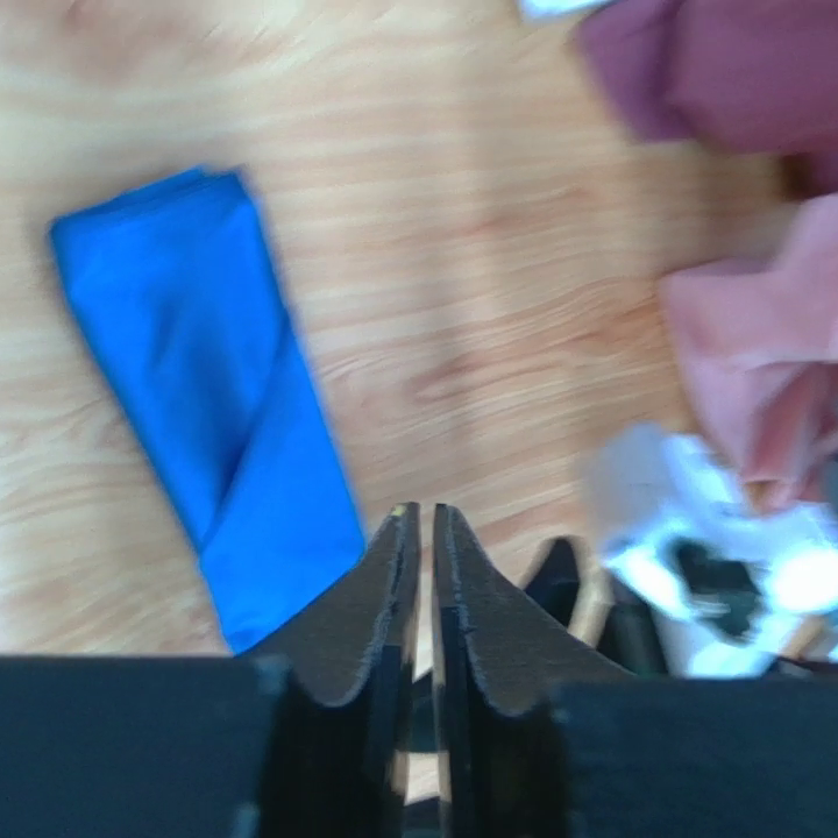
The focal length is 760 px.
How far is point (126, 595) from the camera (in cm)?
34.6
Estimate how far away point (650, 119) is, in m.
0.467
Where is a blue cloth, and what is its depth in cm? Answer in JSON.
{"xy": [163, 254], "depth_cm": 32.2}
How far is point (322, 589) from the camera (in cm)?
37.2
